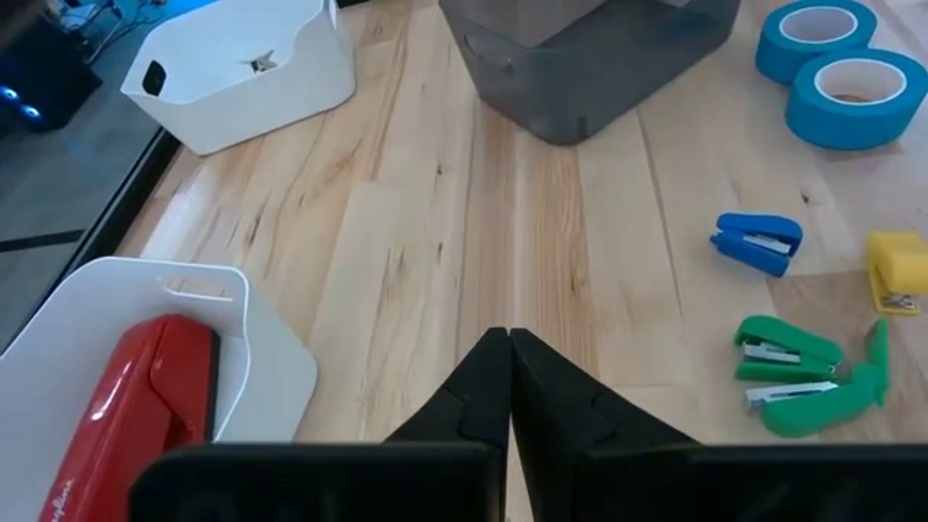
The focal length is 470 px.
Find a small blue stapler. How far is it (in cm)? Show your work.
Location: (759, 238)
Edges: (745, 262), (765, 215)
Size in pixels = √((765 − 745)² + (262 − 215)²) = 51 px
Physical size ≈ 2.6 cm
Distance = focal length × physical size ÷ size in pixels = 470 × 2.6 ÷ 51 = 24.0 cm
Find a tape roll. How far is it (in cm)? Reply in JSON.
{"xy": [859, 92], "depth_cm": 27.5}
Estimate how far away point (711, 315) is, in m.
0.236
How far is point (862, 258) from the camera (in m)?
0.232
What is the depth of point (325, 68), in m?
0.424
